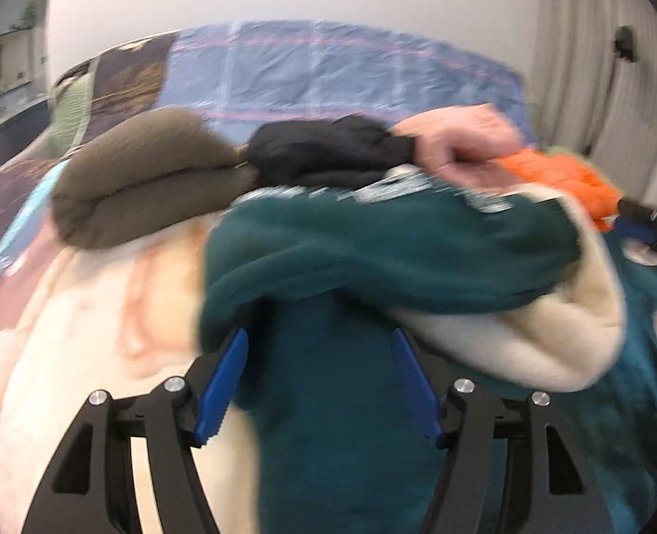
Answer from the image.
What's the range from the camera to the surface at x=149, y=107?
716 mm.
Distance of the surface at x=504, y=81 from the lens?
856 mm.
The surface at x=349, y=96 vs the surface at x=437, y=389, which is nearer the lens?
The surface at x=437, y=389.
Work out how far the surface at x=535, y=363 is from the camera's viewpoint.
152 mm.
